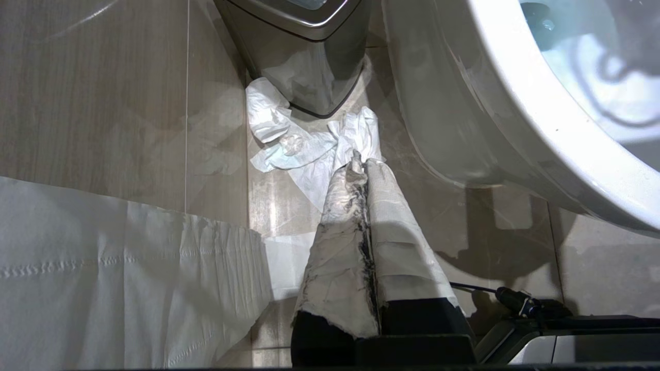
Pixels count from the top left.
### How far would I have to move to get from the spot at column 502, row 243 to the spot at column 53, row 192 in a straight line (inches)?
approx. 26.7 in

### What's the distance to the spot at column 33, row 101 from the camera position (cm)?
approx. 18.9 cm

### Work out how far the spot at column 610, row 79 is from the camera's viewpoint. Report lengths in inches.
approx. 16.1 in

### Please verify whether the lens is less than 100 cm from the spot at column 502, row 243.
yes

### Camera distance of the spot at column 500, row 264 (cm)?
approx. 63.8 cm

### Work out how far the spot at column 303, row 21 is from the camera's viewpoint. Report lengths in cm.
approx. 42.5 cm

